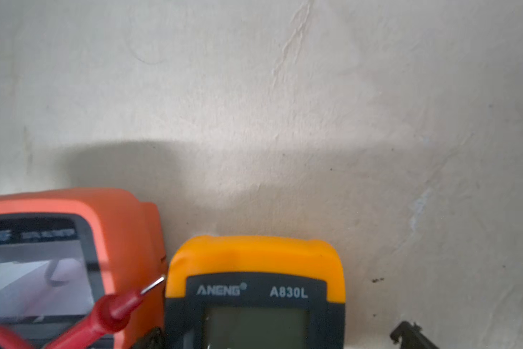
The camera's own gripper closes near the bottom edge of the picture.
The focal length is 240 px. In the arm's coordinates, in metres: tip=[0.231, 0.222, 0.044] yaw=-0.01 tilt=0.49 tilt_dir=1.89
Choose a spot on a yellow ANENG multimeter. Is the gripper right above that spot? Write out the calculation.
Yellow ANENG multimeter: pixel (256, 292)
Going straight down, the gripper lands at: (284, 343)
Error right in the image ~ -0.009 m
Error up in the image ~ 0.020 m
Image right, in the arm's axes = (cos(yaw), sin(yaw)) = (cos(-0.01), sin(-0.01)) = (1.000, -0.010)
Image up, in the arm's axes = (-sin(yaw), cos(yaw)) = (0.010, 1.000)
Move = error right * image right + error up * image up = -0.009 * (1.000, -0.010) + 0.020 * (0.010, 1.000) = (-0.009, 0.020) m
New position = tip + move = (0.231, 0.222) + (-0.009, 0.020) = (0.222, 0.242) m
Distance to move = sqrt((-0.009)**2 + 0.020**2) = 0.022 m
Lined up (within 0.02 m)? 0.022 >= 0.02, so no
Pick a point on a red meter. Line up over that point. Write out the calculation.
Red meter: pixel (40, 251)
Going straight down, the gripper lands at: (284, 343)
Error right in the image ~ -0.096 m
Error up in the image ~ 0.032 m
Image right, in the arm's axes = (cos(yaw), sin(yaw)) = (cos(-0.01), sin(-0.01)) = (1.000, -0.010)
Image up, in the arm's axes = (-sin(yaw), cos(yaw)) = (0.010, 1.000)
Move = error right * image right + error up * image up = -0.096 * (1.000, -0.010) + 0.032 * (0.010, 1.000) = (-0.096, 0.033) m
New position = tip + move = (0.231, 0.222) + (-0.096, 0.033) = (0.135, 0.255) m
Distance to move = sqrt((-0.096)**2 + 0.033**2) = 0.102 m
Lined up before moving (within 0.02 m)? 0.102 >= 0.02, so no
